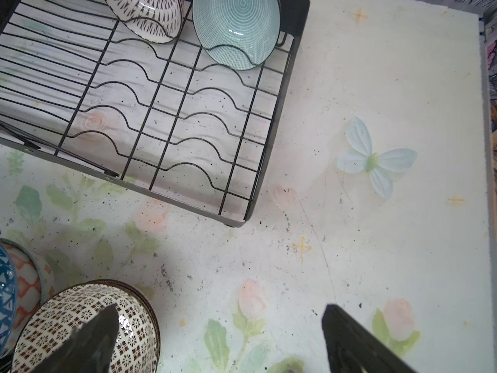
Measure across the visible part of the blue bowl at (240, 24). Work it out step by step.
Real span ≈ 10.8 cm
Edge pixels: (197, 34), (278, 34)
Apparent span = 278 - 197 = 81 px
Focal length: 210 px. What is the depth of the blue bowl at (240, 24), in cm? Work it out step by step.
Distance = focal length × real span / apparent span = 210 × 10.8 / 81 = 28.0 cm
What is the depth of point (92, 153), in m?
0.284
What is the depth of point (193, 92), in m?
0.282
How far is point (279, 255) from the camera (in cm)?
27.0
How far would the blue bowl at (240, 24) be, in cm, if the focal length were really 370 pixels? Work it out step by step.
Distance = focal length × real span / apparent span = 370 × 10.8 / 81 = 49.3 cm
